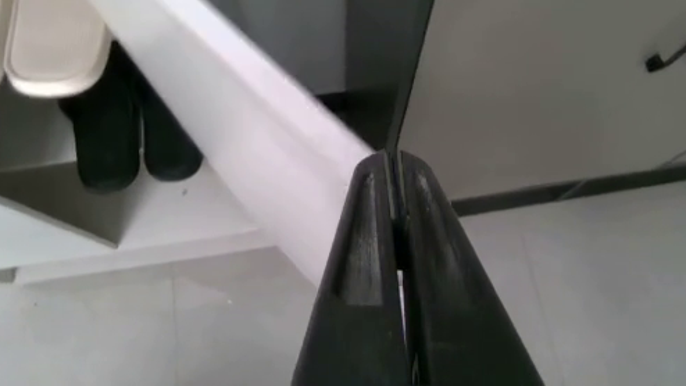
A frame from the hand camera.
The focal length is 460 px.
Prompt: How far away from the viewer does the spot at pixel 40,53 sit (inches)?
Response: 15.3 in

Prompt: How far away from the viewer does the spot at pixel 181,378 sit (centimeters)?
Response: 90.9 cm

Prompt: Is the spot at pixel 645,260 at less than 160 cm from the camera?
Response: Yes

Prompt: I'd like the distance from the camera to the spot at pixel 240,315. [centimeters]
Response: 92.2 cm

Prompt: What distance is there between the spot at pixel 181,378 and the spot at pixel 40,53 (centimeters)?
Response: 71.4 cm

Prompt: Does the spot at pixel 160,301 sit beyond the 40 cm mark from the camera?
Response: Yes

